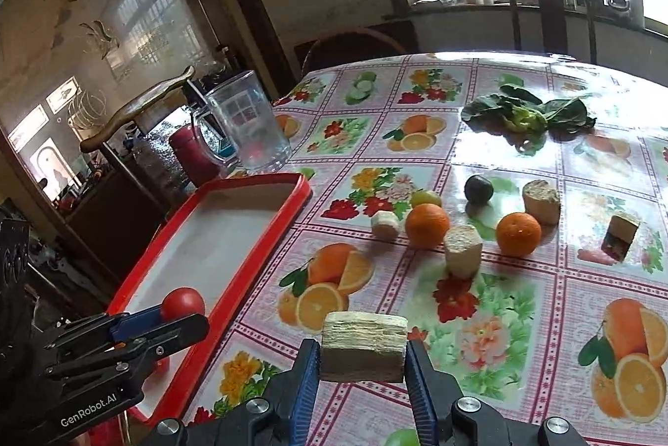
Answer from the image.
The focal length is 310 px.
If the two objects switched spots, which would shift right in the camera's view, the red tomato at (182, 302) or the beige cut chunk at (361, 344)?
the red tomato
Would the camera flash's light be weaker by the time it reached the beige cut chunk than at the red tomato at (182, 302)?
no
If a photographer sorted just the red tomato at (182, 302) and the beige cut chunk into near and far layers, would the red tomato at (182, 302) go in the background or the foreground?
the background
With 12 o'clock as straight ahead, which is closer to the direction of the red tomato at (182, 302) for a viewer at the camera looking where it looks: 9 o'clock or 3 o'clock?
9 o'clock
